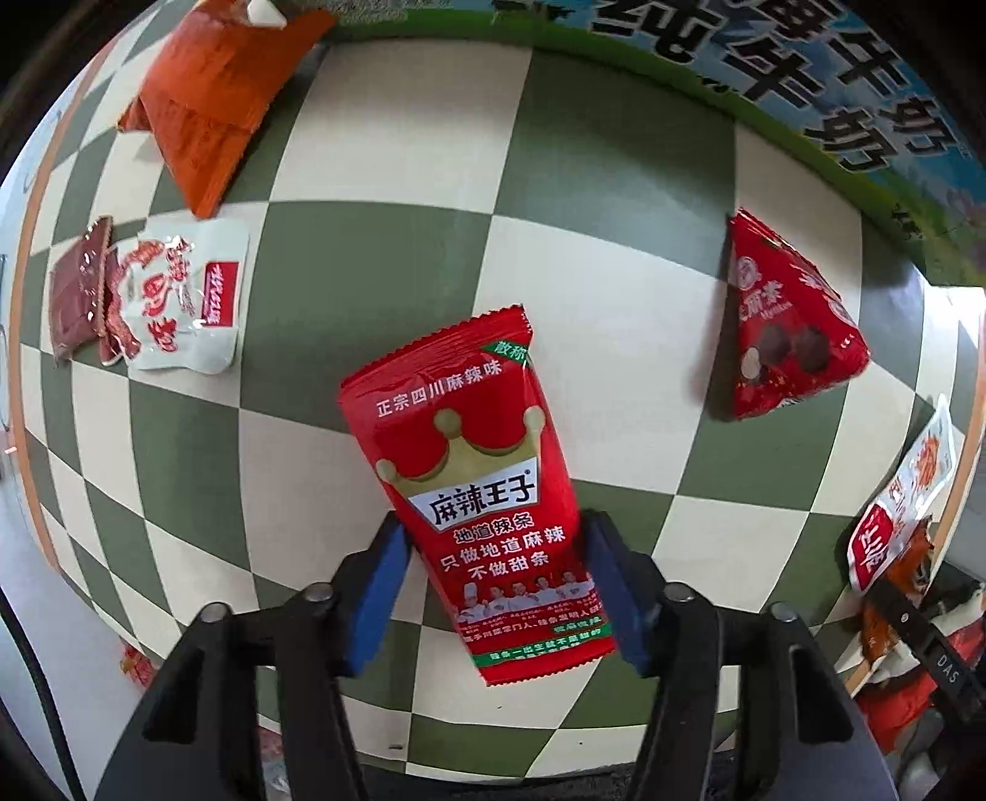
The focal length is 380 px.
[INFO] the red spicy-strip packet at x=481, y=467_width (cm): 4.9
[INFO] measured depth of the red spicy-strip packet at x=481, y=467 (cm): 9.8
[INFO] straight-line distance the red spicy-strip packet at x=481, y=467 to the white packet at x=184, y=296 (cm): 13.2
